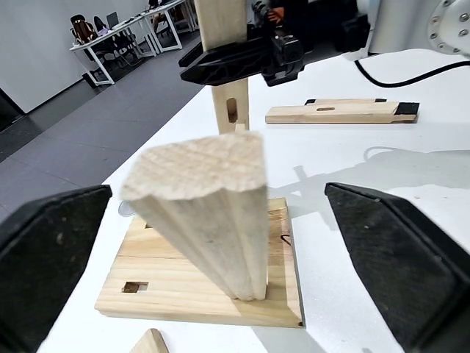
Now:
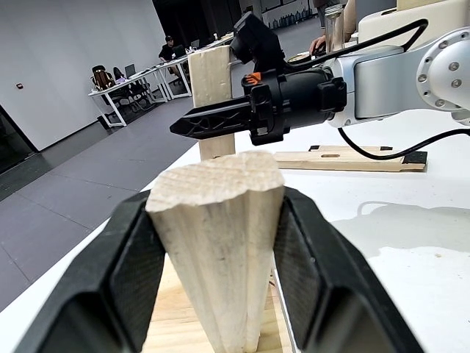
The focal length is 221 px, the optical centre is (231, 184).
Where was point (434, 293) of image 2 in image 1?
hidden
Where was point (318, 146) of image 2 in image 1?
[314, 100]
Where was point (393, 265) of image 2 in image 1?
hidden
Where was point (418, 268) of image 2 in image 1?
hidden
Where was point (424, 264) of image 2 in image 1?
hidden
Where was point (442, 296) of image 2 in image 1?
hidden
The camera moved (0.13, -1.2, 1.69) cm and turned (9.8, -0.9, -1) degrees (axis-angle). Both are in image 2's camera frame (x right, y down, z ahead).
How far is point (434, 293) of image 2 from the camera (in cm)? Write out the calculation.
In image 1: hidden, so can't triangulate
Depth by eye ≈ 21.1 cm
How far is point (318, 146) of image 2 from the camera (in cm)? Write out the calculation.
In image 1: (314, 100)
Lens distortion: small
With the camera's turn undone = (314, 100) rotated by (-9.8, 0.9, 1) degrees = (315, 142)
Shift in y = 142 − 146 = -4 px, too small to triangulate
Depth by eye ≈ 46.7 cm
